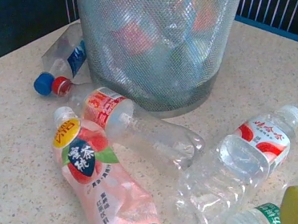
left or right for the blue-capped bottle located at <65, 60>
Left

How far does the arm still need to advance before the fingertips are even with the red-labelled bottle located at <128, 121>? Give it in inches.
11.0 inches

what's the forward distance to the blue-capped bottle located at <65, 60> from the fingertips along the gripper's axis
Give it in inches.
16.1 inches

